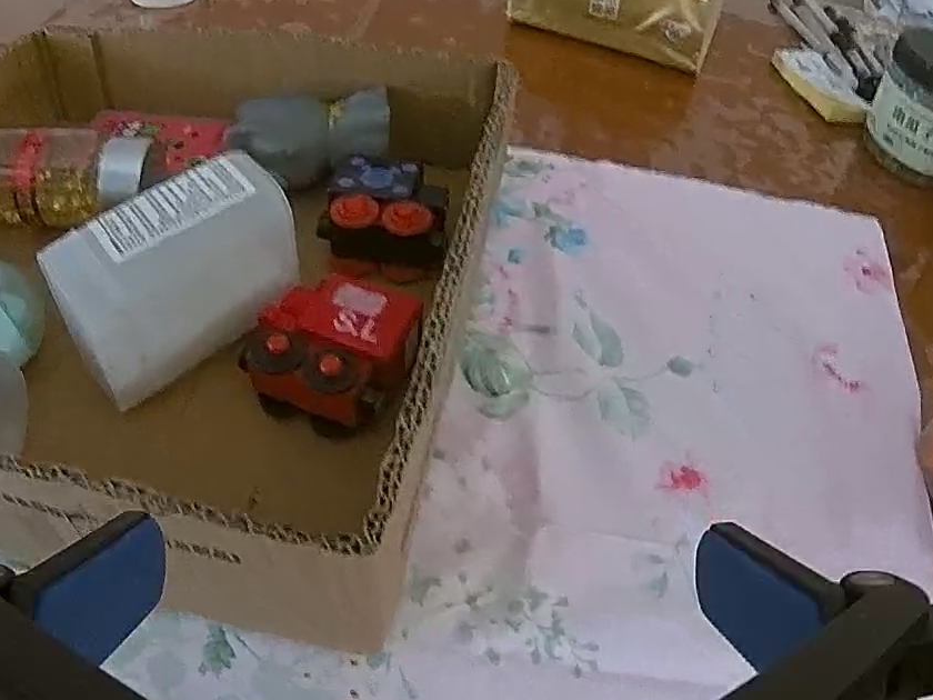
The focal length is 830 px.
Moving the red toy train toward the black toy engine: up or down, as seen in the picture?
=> up
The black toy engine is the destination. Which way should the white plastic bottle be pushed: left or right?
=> right
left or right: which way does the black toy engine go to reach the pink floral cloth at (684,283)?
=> right
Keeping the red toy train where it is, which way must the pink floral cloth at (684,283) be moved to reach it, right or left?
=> left
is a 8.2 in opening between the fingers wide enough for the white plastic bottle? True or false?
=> true
